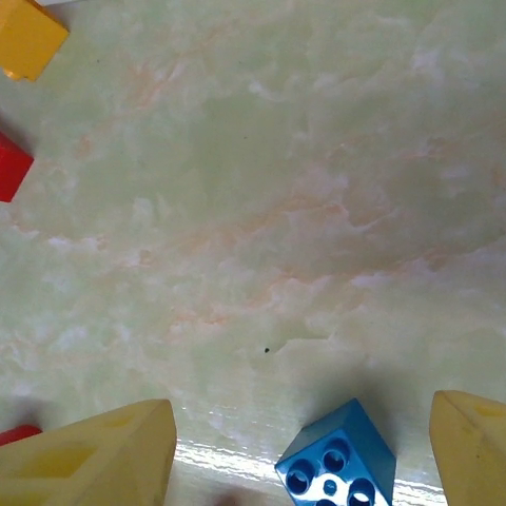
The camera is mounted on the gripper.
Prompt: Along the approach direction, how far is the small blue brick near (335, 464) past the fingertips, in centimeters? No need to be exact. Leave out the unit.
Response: 3

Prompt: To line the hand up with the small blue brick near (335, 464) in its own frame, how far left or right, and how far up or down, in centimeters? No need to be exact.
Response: right: 1 and down: 6

